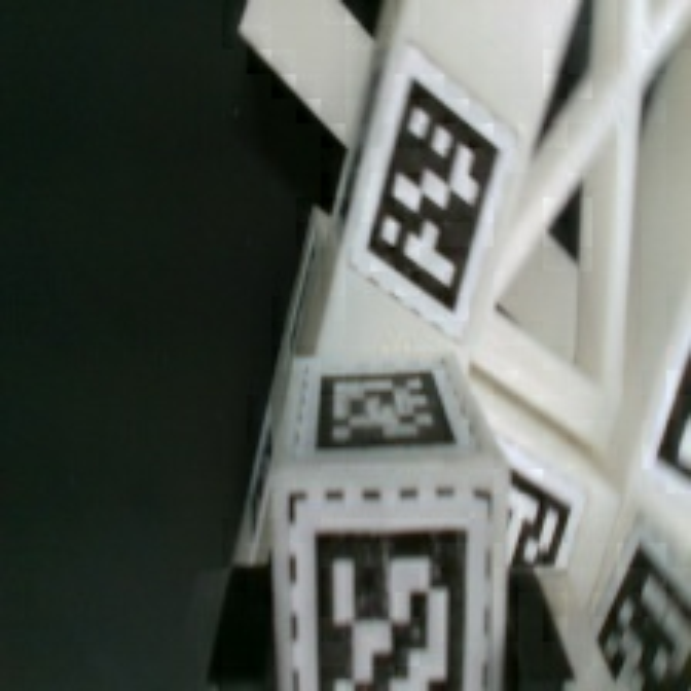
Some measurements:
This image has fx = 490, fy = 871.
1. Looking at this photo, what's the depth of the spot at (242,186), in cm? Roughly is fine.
19
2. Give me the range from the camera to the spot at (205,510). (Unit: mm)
208
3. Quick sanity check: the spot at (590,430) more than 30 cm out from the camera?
nope
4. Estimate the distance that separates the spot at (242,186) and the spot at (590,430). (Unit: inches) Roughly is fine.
5
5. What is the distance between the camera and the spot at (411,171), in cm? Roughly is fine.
13
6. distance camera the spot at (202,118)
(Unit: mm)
183
